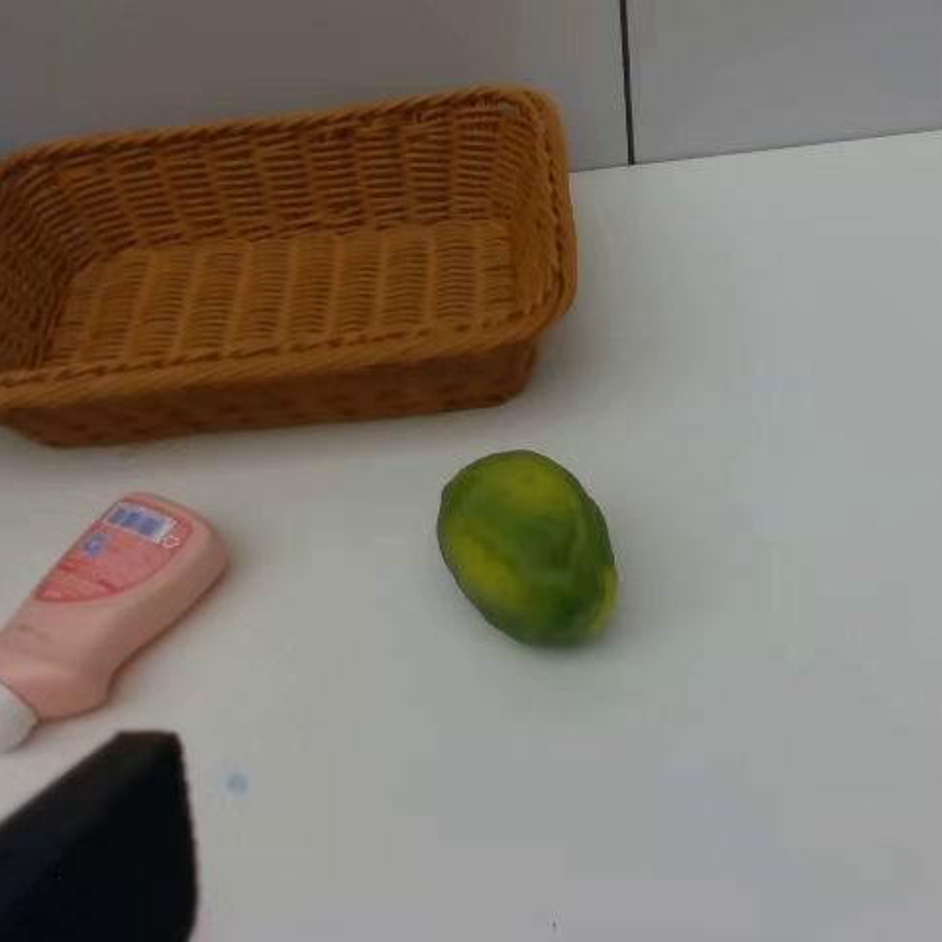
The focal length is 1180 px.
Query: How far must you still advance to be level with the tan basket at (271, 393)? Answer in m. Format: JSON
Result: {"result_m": 0.397}
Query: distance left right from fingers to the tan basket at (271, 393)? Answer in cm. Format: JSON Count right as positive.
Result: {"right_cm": -12.9}
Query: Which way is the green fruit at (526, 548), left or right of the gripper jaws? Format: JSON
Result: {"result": "left"}
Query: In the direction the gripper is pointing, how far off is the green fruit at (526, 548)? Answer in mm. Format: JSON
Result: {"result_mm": 283}
